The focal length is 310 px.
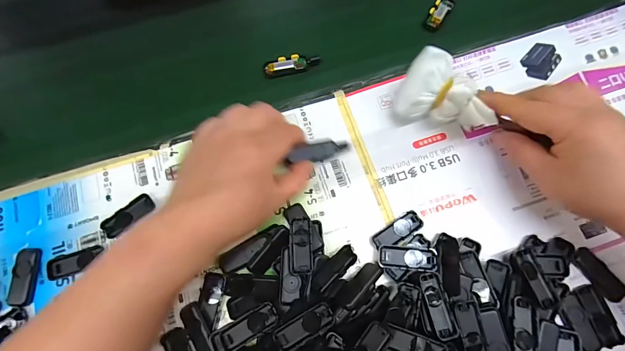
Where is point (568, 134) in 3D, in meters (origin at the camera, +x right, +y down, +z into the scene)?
(0.182, -0.029, 0.222)

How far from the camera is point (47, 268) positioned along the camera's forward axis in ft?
0.856

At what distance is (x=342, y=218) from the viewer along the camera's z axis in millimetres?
279

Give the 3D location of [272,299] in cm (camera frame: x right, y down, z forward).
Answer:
(-3.2, 9.8, 24.6)

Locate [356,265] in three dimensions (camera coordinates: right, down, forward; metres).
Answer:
(0.038, 0.077, 0.266)

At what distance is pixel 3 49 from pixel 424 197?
52.6 cm

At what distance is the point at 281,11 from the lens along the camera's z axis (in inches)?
24.24

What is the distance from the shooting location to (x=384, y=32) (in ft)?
1.954

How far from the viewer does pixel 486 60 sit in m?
0.313

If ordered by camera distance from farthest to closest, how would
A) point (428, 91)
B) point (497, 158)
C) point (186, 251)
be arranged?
point (497, 158)
point (428, 91)
point (186, 251)

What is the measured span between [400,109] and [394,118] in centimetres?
1.4

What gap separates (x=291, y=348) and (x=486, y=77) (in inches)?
12.02

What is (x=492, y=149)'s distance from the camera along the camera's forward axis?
29.0 centimetres

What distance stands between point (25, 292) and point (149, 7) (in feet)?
1.588

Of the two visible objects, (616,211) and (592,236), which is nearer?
(616,211)

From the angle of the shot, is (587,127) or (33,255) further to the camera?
(33,255)

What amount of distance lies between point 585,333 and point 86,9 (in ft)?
2.308

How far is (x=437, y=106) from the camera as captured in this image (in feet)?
0.895

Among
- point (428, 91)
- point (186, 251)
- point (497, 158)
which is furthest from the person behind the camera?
point (497, 158)

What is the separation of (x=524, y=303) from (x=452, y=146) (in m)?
0.141

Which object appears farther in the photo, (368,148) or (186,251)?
(368,148)

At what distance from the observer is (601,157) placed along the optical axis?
0.690 feet

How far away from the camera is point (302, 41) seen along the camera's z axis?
630 millimetres
